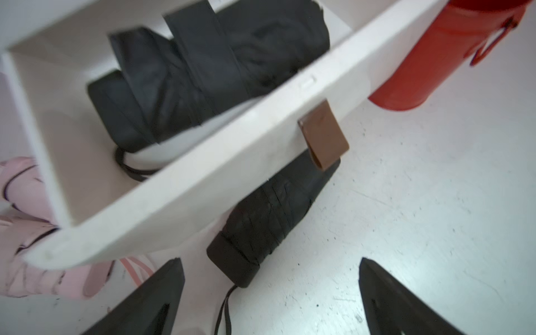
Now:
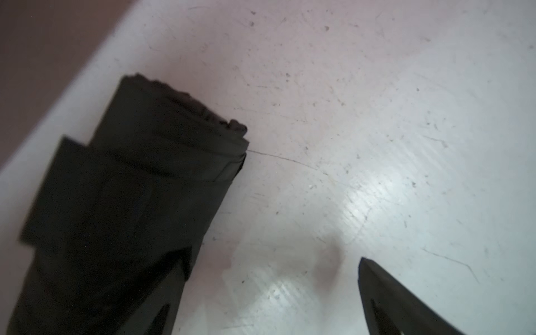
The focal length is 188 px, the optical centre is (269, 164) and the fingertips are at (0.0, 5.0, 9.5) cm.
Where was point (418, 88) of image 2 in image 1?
[451, 179]
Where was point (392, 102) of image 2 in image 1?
[437, 184]
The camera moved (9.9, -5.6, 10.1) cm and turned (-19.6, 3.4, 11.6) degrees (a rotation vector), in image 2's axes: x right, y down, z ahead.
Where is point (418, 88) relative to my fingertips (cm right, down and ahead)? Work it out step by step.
In image 1: (451, 179)
Lens distortion: small, but non-square pixels can throw off triangulation
Depth ≈ 10.9 cm
Right of the camera ≈ 8.7 cm
Down from the camera ≈ -4.2 cm
Offset = (right, down, depth) − fingertips = (8.7, -4.2, 10.9) − (0.0, 5.0, 9.5) = (8.7, -9.2, 1.4) cm
Is that point where the fingertips would close? no
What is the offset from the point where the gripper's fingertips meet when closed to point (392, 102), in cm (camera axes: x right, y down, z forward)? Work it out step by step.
In image 1: (437, 184)
Lens distortion: small
Without the rotation = (437, 184) rotated by (19.6, -3.4, -11.6) degrees = (420, 86)
Shift in x = 420 − 392 = 28 px
Pixels from centre = 420 − 269 = 151 px
Depth = (focal length × move right − pixels from centre × move ahead) ÷ shift = (188 × 9.9 − 151 × 10.1) ÷ 28 = (1861.2 − 1525.1) ÷ 28 = 336.1 ÷ 28 = 12.0 cm
Right of the camera ≈ 7.9 cm
Down from the camera ≈ -3.8 cm
Offset = (right, down, depth) − fingertips = (7.9, -3.8, 12.0) − (0.0, 5.0, 9.5) = (7.9, -8.8, 2.5) cm
Is that point where the fingertips would close? no
